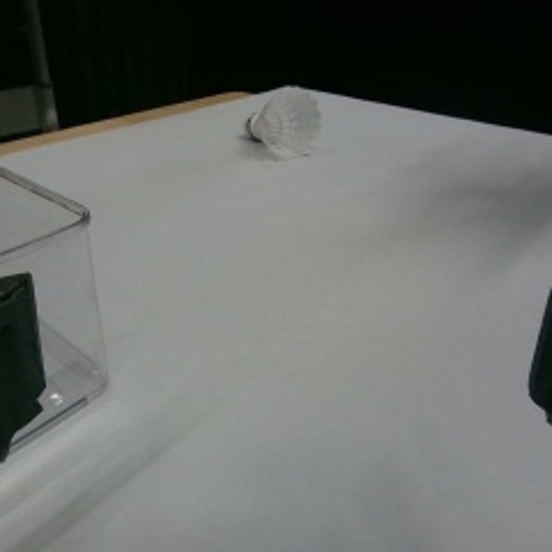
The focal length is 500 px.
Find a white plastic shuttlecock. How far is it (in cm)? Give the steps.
Pixel: (284, 123)
Edge pixels: (268, 101), (312, 150)
Span in pixels = √((312 - 268)² + (150 - 101)²) = 66 px
Real span ≈ 6.4 cm
Depth = focal length · real span / span in pixels = 500 · 6.4 / 66 = 48.5 cm
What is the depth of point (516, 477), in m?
0.179
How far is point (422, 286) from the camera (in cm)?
28.5
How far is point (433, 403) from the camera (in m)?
0.209
